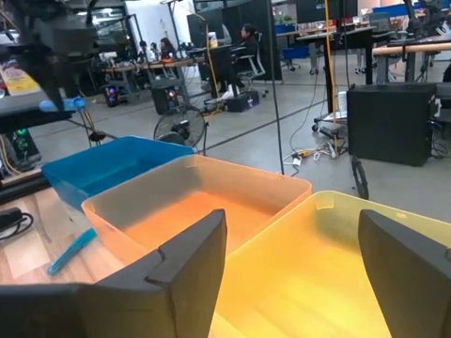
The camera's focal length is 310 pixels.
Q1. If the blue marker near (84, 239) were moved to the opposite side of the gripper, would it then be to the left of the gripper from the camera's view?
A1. no

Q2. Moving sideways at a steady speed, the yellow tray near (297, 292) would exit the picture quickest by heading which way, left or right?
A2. right

